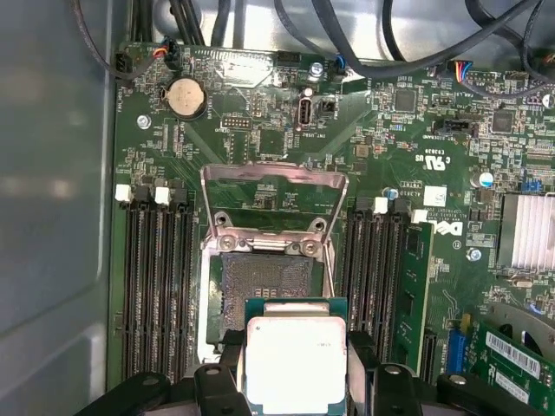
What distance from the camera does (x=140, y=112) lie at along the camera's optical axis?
7.61 inches

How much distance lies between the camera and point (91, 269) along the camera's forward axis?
0.602 feet

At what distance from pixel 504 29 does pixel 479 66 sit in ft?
0.076

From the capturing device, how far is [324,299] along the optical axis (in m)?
0.152

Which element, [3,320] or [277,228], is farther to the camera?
[277,228]

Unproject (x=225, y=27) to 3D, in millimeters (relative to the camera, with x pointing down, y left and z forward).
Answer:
(-112, 32, 206)

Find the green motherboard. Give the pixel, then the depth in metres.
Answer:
(389, 139), 0.198 metres

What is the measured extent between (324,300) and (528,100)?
6.72 inches

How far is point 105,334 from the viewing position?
7.89 inches

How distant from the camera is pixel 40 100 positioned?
0.135 m

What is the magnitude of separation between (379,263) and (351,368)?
80 mm

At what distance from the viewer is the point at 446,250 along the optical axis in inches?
7.98

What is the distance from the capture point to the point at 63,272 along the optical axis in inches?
6.22

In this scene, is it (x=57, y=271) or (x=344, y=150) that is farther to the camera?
(x=344, y=150)

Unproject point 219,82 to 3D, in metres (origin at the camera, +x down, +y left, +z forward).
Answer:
(-0.073, 0.033, 0.194)

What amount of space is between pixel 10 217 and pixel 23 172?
0.059 feet

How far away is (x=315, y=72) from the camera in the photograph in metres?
0.194

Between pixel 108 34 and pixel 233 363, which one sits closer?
pixel 233 363
